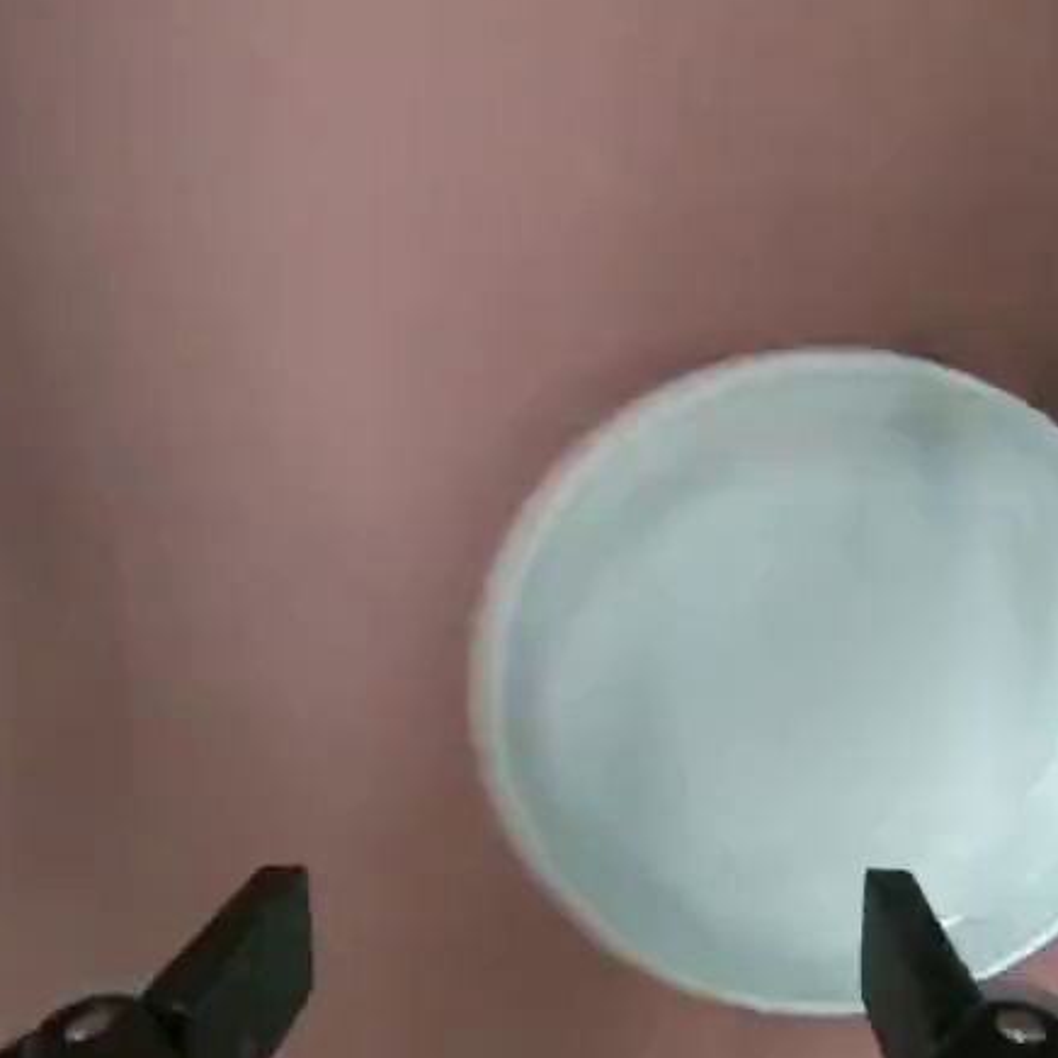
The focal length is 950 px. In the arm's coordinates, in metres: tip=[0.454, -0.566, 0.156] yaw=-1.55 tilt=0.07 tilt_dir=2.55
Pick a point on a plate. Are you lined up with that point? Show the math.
Plate: pixel (828, 617)
Where the gripper would land: (644, 648)
Offset right in the image ~ 0.058 m
Offset up in the image ~ 0.011 m
Image right, in the arm's axes = (cos(yaw), sin(yaw)) = (cos(-1.55), sin(-1.55)) = (0.021, -1.000)
Image up, in the arm's axes = (-sin(yaw), cos(yaw)) = (1.000, 0.021)
Move = offset right * image right + offset up * image up = 0.058 * (0.021, -1.000) + 0.011 * (1.000, 0.021) = (0.012, -0.058) m
New position = tip + move = (0.454, -0.566) + (0.012, -0.058) = (0.466, -0.624) m
Distance to move = sqrt(0.012**2 + (-0.058)**2) = 0.059 m
Lined up (within 0.02 m)? 0.059 >= 0.02, so no
